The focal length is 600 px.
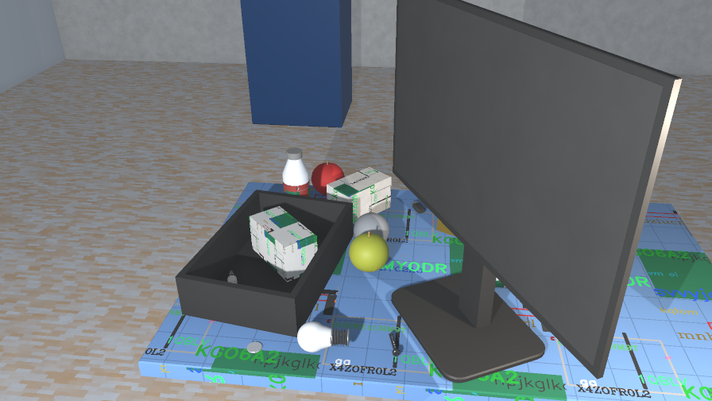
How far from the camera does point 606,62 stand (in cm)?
55.2

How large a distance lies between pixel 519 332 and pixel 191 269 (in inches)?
20.57

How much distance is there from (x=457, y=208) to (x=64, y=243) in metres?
1.987

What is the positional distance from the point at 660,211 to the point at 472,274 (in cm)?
58.4

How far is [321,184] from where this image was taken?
50.32 inches

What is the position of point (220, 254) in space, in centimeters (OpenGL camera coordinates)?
(-23.8, -9.4, -104.5)

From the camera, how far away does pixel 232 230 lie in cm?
107.8

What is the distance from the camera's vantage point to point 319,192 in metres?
1.324

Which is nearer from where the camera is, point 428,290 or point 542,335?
point 542,335

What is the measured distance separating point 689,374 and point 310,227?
680mm

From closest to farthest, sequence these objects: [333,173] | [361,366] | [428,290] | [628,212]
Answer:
[628,212], [361,366], [428,290], [333,173]

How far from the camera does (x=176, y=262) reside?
7.384 ft

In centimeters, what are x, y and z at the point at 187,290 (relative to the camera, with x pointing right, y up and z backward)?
(-26.5, -14.0, -93.6)

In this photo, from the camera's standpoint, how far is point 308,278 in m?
0.931

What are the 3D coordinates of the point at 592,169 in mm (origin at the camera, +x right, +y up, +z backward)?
(236, 31, -595)

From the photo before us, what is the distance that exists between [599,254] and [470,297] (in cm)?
33.0

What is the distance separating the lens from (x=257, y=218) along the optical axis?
1.084 m

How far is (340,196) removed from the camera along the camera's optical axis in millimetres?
1180

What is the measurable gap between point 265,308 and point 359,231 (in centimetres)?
26.3

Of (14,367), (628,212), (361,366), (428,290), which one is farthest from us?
(14,367)

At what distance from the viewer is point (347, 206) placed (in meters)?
1.119

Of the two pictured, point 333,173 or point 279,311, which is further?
point 333,173
